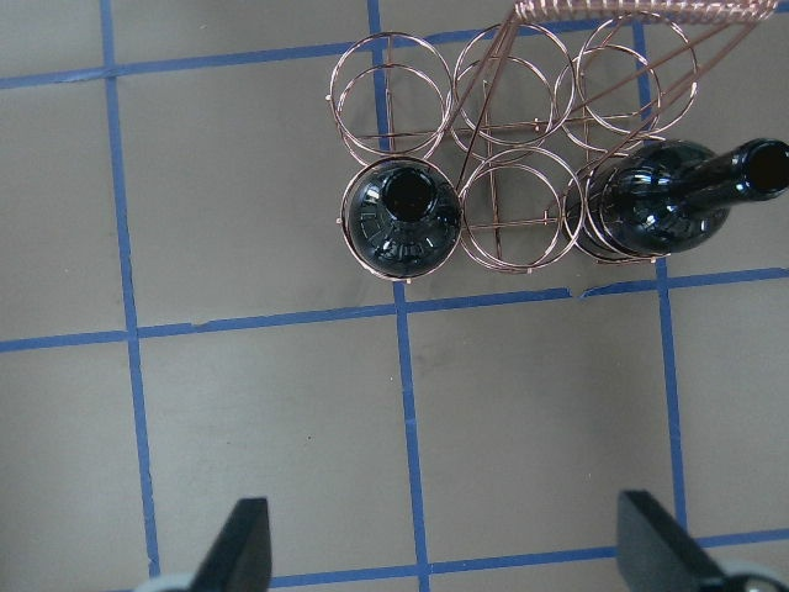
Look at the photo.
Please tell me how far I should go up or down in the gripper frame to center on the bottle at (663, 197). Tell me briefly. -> The gripper should go 10.0cm up.
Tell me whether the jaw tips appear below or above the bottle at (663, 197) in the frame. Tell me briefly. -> In the frame, the jaw tips are below the bottle at (663, 197).
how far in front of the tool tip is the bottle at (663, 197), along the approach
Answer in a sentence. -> Along the gripper's pointing direction, the bottle at (663, 197) lies ahead of the fingertips by 18.8cm.
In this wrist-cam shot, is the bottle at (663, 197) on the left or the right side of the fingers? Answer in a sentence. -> From the hand's current position, the bottle at (663, 197) is to the right.
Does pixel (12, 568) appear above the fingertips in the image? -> No.
